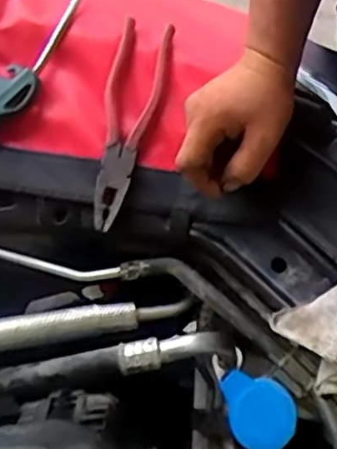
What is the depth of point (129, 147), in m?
0.556
